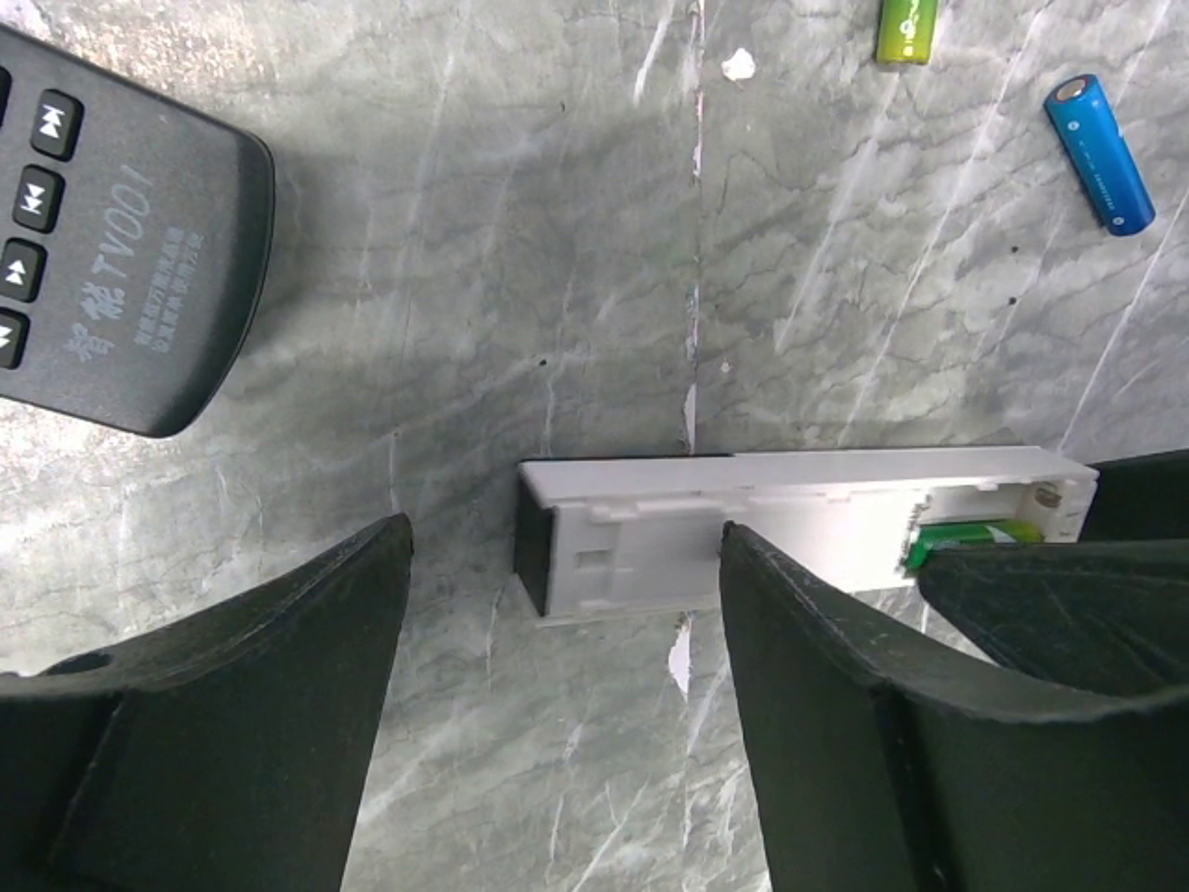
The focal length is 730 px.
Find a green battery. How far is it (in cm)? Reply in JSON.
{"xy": [898, 32], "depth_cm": 14.4}
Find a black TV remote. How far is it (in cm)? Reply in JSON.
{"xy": [138, 231], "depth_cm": 9.8}
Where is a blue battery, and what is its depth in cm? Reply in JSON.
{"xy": [1080, 110], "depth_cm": 16.2}
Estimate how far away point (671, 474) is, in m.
0.156
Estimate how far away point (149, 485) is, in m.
0.133
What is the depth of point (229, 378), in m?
0.131
